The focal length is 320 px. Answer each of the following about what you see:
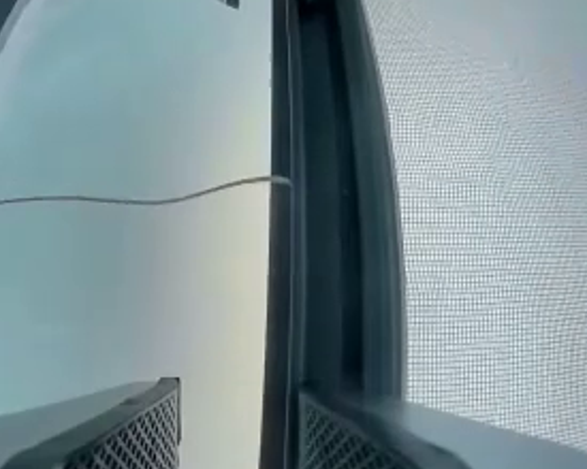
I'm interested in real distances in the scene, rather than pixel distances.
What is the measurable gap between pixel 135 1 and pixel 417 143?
0.308m

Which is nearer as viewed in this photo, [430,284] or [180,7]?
[430,284]

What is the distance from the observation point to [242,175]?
204 millimetres

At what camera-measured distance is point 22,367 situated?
0.178m

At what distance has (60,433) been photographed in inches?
2.22

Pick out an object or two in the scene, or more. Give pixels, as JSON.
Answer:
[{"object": "bar", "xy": [280, 169]}]

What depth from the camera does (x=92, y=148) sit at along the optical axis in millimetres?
217

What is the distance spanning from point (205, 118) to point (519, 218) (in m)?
0.218

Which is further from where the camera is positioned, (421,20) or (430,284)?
(421,20)

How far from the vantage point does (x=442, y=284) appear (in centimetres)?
17.8

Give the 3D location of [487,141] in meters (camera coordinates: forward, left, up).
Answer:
(0.194, -0.127, 0.058)

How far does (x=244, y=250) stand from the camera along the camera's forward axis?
0.631 feet

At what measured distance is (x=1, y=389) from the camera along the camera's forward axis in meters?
0.173

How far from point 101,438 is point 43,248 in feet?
0.669

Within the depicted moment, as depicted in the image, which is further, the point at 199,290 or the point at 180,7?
the point at 180,7

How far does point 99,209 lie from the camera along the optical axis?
0.204 meters

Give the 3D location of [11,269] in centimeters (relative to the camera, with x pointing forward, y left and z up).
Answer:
(19.6, 22.1, -3.1)

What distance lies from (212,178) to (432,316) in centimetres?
15.8
